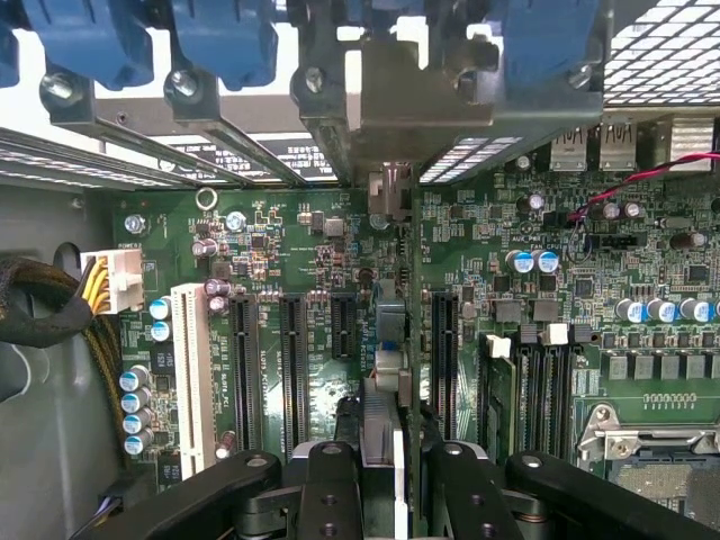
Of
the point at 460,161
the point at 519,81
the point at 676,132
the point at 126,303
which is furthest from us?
the point at 126,303

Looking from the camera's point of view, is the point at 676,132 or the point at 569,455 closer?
the point at 676,132

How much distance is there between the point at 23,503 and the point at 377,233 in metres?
0.153

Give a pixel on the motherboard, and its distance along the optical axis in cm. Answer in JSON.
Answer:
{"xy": [291, 260], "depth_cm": 18.1}

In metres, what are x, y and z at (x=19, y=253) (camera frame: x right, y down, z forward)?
(-0.110, -0.007, 0.142)

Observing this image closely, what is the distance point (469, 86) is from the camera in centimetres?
6.7

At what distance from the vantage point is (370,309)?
18.2 centimetres

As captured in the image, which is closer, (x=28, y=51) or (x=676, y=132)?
(x=28, y=51)

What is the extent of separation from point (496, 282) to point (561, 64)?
4.96 inches

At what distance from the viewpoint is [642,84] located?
0.119 meters

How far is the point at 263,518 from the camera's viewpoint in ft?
0.297

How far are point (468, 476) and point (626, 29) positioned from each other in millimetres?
94

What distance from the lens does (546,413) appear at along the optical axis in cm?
18.3

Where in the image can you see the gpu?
[393, 338]

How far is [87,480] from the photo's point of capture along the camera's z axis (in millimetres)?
172

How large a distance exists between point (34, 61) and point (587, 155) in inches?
6.62

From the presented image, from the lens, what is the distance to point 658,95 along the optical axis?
129 millimetres

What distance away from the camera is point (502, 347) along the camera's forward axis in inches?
6.42

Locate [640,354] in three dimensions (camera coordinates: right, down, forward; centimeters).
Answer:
(11.4, 3.2, 17.8)
